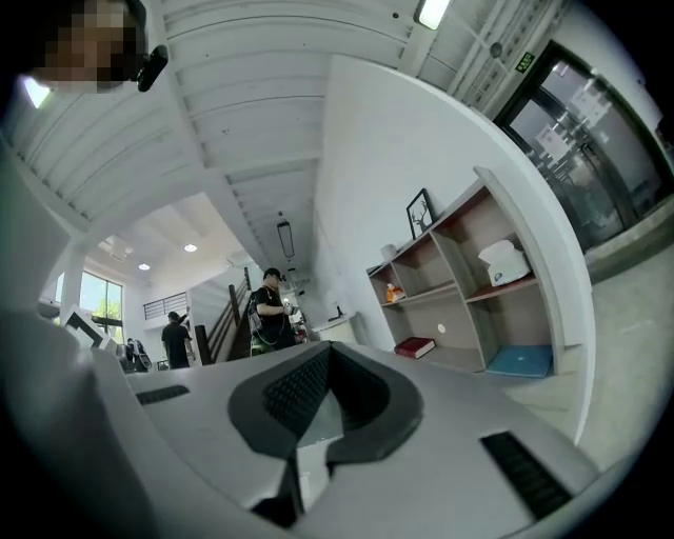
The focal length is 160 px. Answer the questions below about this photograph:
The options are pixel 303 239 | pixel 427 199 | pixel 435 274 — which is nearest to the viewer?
pixel 427 199

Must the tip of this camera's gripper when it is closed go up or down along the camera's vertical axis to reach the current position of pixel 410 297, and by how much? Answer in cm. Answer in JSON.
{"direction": "down", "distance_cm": 9.6}

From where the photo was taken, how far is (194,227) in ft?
7.389

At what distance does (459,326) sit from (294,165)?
2189mm

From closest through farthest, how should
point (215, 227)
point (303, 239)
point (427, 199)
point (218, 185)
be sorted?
point (427, 199)
point (218, 185)
point (215, 227)
point (303, 239)

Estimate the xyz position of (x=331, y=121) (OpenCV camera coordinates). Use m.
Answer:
(-0.039, -1.309, 1.137)

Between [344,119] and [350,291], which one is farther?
[350,291]

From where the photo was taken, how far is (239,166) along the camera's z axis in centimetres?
136.0

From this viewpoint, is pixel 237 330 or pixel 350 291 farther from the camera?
pixel 237 330

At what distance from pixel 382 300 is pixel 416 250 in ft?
1.421

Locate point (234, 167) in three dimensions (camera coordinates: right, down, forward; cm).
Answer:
(-106.0, -103.9, 134.3)

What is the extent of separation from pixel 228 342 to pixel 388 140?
178.08 inches

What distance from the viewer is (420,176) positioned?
60.6cm

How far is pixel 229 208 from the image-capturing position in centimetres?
180.1

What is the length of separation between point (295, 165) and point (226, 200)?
3.131 feet

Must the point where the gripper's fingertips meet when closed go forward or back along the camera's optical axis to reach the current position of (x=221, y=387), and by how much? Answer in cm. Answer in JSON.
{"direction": "back", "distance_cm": 6.4}

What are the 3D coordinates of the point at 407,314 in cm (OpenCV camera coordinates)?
(47.6, 31.6, 98.7)

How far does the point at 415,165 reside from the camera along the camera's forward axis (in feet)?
1.996

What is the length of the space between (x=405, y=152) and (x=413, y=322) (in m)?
0.979

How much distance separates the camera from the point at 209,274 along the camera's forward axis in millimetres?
3687

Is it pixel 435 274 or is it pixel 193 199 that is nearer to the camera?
pixel 435 274

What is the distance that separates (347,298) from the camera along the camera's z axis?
219.2 centimetres

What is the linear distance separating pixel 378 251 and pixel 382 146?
680 millimetres

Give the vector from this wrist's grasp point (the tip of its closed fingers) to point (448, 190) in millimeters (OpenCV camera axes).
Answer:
(445, -353, 402)

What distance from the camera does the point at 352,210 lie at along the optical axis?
1.330 metres

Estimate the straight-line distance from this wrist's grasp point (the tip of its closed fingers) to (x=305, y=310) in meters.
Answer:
5.029

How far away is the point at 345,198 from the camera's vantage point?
138.1 cm
